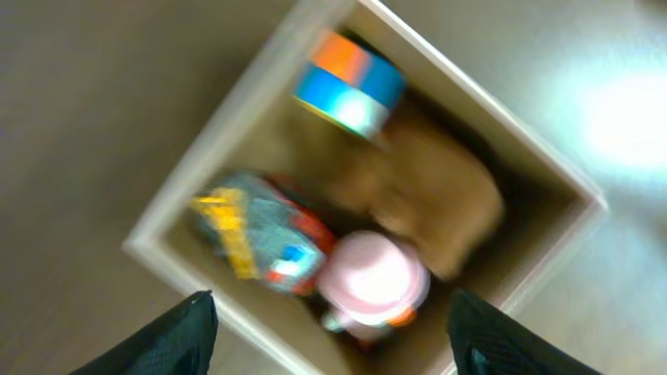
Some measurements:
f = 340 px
[request] Which is at a greater distance from the camera, the container or the stuffed animal at (415,181)?
[reply] That would be the container.
[request] Tell me how wide the stuffed animal at (415,181) is.
[reply] I'd say 0.096 metres.
